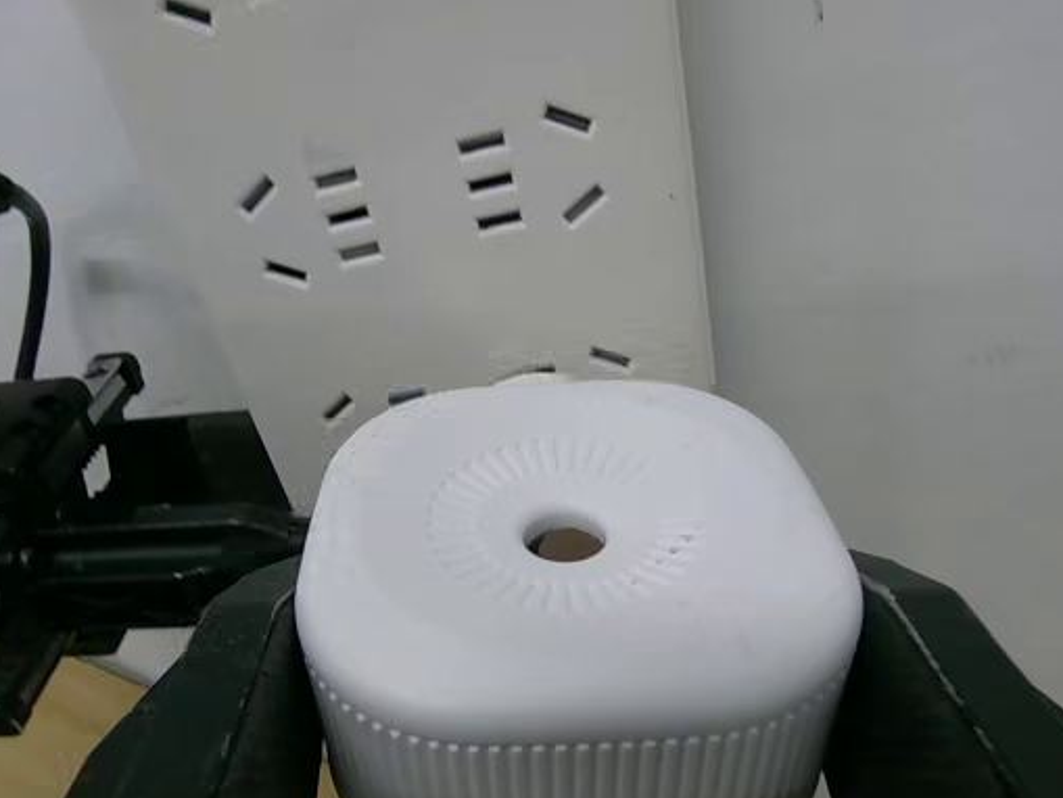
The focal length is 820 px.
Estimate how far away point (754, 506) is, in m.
0.085
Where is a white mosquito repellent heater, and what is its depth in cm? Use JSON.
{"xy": [579, 594], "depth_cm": 7.5}
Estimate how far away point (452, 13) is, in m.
0.122
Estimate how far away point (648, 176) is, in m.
0.135
